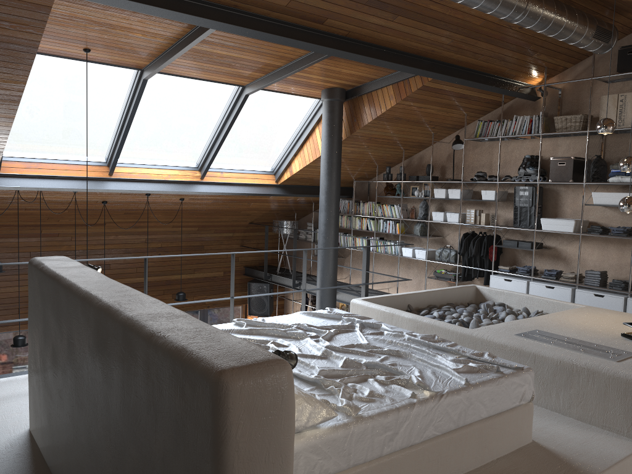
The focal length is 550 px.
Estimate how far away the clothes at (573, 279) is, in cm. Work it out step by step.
Edge pixels: (559, 278), (584, 280)
True size ≈ 28.8 cm
Size in pixels = √((584 − 559)² + (280 − 278)²) = 25 px
Depth = focal length × true size / size in pixels = 550 × 28.8 / 25 = 633.6 cm
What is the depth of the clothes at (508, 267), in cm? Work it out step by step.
Edge pixels: (498, 267), (517, 267)
True size ≈ 24.9 cm
Size in pixels = 517 − 498 = 19 px
Depth = focal length × true size / size in pixels = 550 × 24.9 / 19 = 720.8 cm
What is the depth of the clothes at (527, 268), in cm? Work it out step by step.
Edge pixels: (517, 268), (537, 269)
True size ≈ 25.7 cm
Size in pixels = √((537 − 517)² + (269 − 268)²) = 20 px
Depth = focal length × true size / size in pixels = 550 × 25.7 / 20 = 706.8 cm
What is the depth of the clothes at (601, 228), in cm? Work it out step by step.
Edge pixels: (590, 226), (609, 229)
True size ≈ 22.2 cm
Size in pixels = √((609 − 590)² + (229 − 226)²) = 19 px
Depth = focal length × true size / size in pixels = 550 × 22.2 / 19 = 642.6 cm
